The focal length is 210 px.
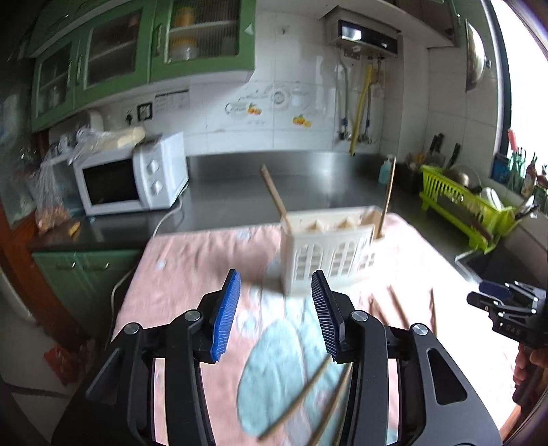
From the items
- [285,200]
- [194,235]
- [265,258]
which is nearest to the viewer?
[265,258]

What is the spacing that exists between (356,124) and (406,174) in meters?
0.382

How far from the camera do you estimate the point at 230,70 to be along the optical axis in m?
0.550

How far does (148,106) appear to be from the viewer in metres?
0.772

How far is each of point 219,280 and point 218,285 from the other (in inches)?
0.61

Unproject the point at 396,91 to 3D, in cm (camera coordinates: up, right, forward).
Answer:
(71.0, 65.4, 84.7)

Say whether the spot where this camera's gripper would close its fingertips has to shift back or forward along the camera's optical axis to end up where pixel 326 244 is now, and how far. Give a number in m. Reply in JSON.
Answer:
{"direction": "forward", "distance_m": 0.187}

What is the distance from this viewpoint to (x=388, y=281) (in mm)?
394

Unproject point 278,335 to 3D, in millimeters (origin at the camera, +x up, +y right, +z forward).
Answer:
(-179, 3, 300)

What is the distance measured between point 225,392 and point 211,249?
334mm

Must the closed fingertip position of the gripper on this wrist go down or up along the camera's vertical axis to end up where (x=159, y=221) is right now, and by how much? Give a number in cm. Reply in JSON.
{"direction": "up", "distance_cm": 3.8}

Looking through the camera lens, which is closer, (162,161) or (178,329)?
(178,329)

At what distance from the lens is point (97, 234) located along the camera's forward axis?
0.548 meters

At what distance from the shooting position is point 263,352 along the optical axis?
0.272 metres

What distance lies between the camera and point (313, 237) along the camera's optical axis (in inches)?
12.12

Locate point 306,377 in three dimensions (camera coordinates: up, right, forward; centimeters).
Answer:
(-21.8, 4.2, 23.6)

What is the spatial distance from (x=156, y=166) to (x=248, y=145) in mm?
507

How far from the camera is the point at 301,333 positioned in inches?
11.96

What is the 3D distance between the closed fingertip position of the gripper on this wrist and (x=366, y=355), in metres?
0.083

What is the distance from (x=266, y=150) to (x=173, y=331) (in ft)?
3.393

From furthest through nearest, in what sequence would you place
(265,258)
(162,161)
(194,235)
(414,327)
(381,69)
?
(381,69)
(162,161)
(194,235)
(265,258)
(414,327)

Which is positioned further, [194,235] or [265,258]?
[194,235]

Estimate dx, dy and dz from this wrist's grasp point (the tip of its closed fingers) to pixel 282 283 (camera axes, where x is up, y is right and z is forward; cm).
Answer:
(-8.2, 1.2, 26.1)

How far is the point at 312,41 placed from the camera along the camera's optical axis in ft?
2.485

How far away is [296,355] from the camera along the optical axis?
268 mm

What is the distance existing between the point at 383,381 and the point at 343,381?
0.263 meters

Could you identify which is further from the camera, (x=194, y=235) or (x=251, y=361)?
(x=194, y=235)
